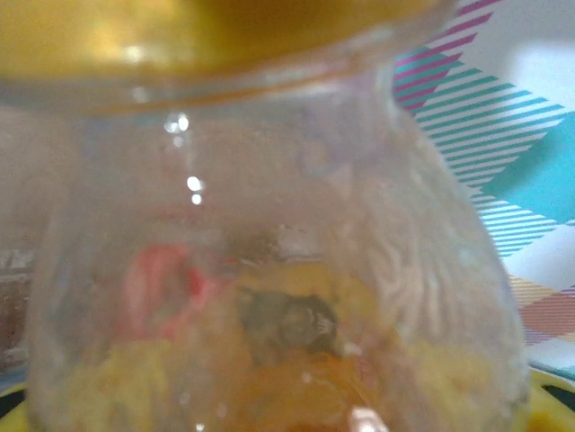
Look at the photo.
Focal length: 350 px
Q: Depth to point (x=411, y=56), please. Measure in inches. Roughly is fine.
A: 9 in from the camera.
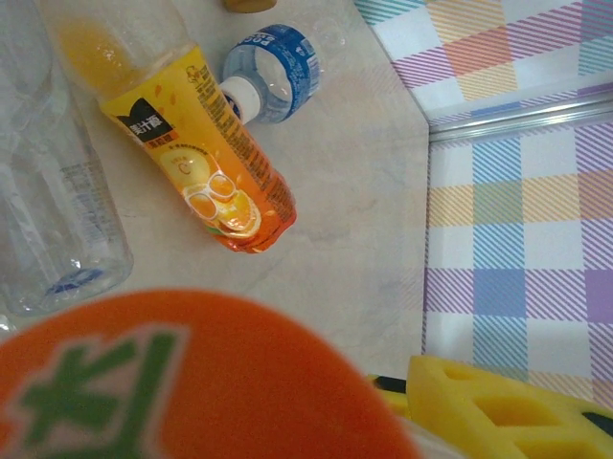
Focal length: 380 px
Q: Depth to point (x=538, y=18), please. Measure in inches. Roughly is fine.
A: 20 in from the camera.
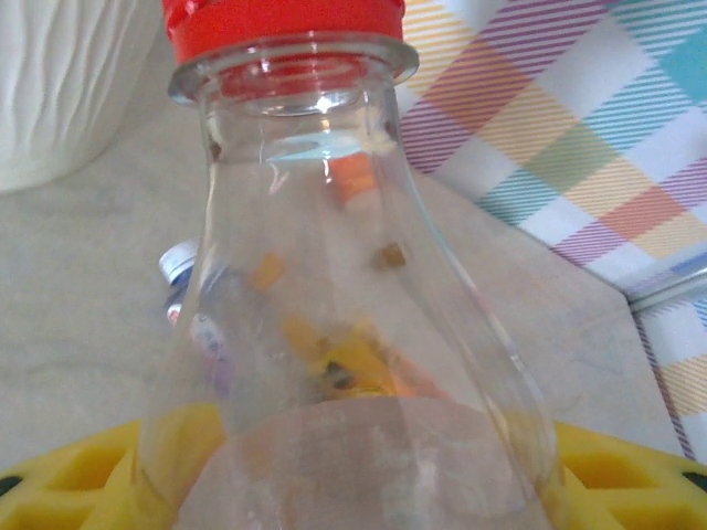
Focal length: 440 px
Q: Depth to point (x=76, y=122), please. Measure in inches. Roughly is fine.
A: 10 in from the camera.
